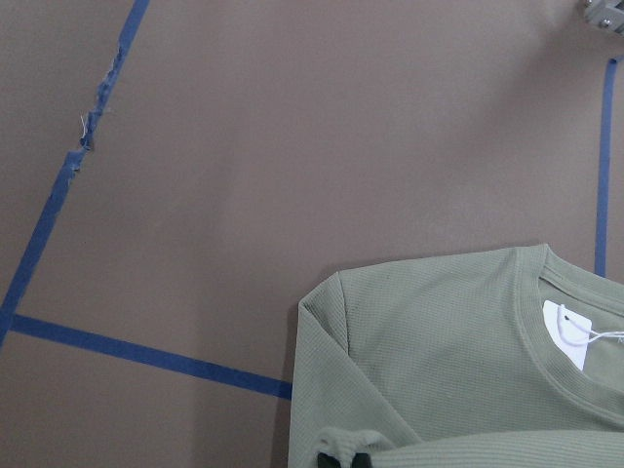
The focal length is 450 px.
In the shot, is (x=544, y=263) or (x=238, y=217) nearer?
(x=238, y=217)

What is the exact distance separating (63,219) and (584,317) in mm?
377

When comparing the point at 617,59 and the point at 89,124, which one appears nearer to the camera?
the point at 89,124

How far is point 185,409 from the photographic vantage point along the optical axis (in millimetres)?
277

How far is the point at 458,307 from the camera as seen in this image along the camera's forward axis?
0.33 meters

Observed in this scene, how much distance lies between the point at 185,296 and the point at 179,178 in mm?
82

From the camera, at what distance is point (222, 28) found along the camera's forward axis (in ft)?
1.15

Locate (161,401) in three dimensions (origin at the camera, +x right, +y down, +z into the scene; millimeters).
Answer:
(-92, 100, 276)

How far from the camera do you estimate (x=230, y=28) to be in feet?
1.15

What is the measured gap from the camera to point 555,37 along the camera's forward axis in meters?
0.41

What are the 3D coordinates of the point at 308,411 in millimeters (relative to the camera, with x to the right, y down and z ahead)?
(-2, 107, 277)

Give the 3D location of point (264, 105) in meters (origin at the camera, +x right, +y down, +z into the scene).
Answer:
(-0.036, -0.098, 0.339)

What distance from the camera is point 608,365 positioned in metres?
0.34

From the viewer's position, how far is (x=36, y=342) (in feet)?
0.89

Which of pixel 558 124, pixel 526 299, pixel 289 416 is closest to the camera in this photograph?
pixel 289 416

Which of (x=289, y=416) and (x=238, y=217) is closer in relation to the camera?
(x=289, y=416)

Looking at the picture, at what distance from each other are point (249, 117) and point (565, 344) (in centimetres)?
28.7

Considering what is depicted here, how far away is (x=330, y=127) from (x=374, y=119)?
0.123ft

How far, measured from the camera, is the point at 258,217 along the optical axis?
317mm

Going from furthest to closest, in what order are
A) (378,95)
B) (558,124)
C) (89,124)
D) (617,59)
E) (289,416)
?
(617,59) → (558,124) → (378,95) → (89,124) → (289,416)

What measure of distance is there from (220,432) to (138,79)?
0.25 meters

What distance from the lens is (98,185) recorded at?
301 millimetres

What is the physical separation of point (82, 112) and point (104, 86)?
2.5cm
